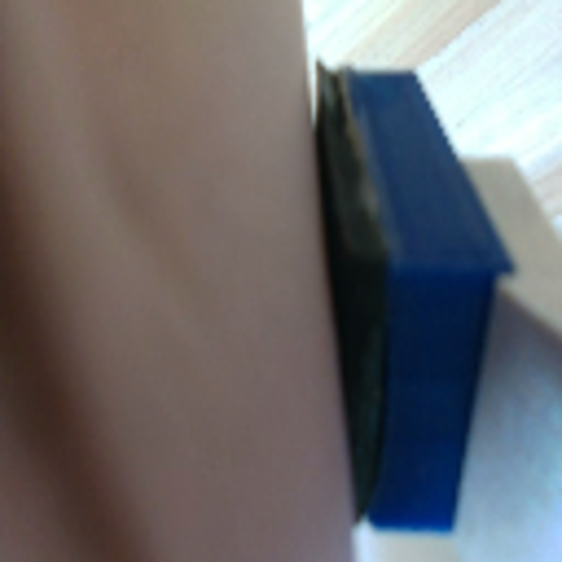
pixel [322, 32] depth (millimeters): 248
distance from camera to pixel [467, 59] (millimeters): 253
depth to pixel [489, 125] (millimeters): 267
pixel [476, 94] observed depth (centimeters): 26.0
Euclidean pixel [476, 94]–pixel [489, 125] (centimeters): 1.5
